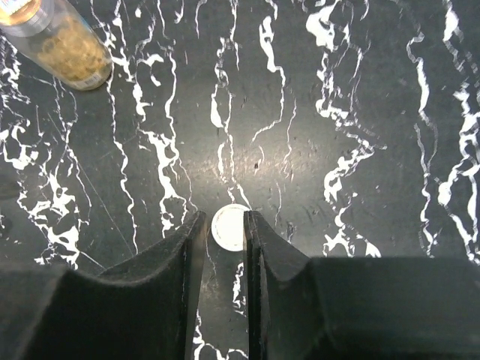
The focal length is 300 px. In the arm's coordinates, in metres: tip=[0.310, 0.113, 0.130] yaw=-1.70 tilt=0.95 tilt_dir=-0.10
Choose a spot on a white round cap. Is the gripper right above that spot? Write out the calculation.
White round cap: at (227, 223)
Spot straight below the gripper: (233, 209)
Offset right in the image ≈ -0.005 m
Offset up in the image ≈ -0.012 m
Image right, in the arm's axes = (cos(yaw), sin(yaw)) = (cos(-1.70), sin(-1.70)) = (-0.129, -0.992)
Image up, in the arm's axes = (-sin(yaw), cos(yaw)) = (0.992, -0.129)
Move = offset right × image right + offset up × image up = -0.005 × (-0.129, -0.992) + (-0.012) × (0.992, -0.129) = (-0.011, 0.007) m
Goal = tip + move = (0.310, 0.113) + (-0.011, 0.007) = (0.299, 0.120) m
Length of the move = √((-0.011)² + 0.007²) = 0.013 m
Lined up (within 0.02 m)? 0.013 < 0.02, so yes
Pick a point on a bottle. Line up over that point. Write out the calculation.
Bottle: at (47, 30)
Spot straight below the gripper: (233, 209)
Offset right in the image ≈ -0.120 m
Offset up in the image ≈ 0.121 m
Image right, in the arm's axes = (cos(yaw), sin(yaw)) = (cos(-1.70), sin(-1.70)) = (-0.129, -0.992)
Image up, in the arm's axes = (-sin(yaw), cos(yaw)) = (0.992, -0.129)
Move = offset right × image right + offset up × image up = -0.120 × (-0.129, -0.992) + 0.121 × (0.992, -0.129) = (0.136, 0.103) m
Goal = tip + move = (0.310, 0.113) + (0.136, 0.103) = (0.446, 0.216) m
Length of the move = √(0.136² + 0.103²) = 0.171 m
Lined up before the move (within 0.02 m)? 0.171 ≥ 0.02, so no
